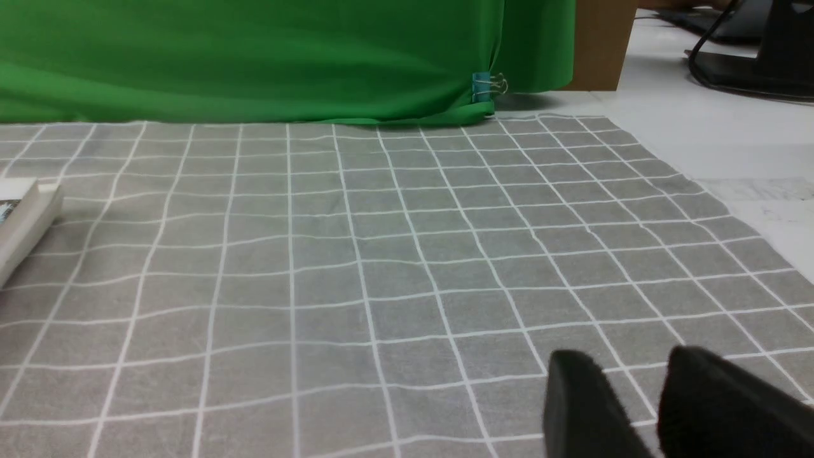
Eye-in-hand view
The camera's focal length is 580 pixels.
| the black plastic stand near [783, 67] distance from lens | 71 centimetres |
